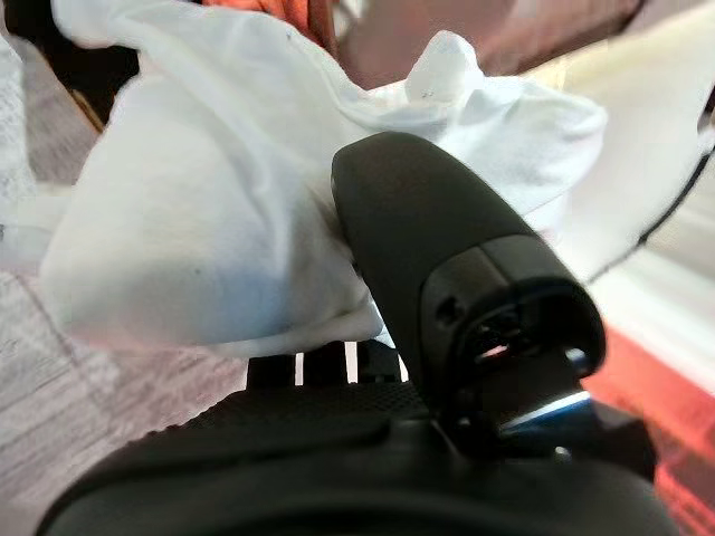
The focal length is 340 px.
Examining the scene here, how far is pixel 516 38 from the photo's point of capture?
0.43 m

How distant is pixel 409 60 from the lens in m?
0.43

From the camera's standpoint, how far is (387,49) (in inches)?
16.66

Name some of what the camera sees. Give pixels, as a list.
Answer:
- white garment (213, 213)

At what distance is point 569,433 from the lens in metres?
0.05

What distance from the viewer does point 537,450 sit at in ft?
0.17

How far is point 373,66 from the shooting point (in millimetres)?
438
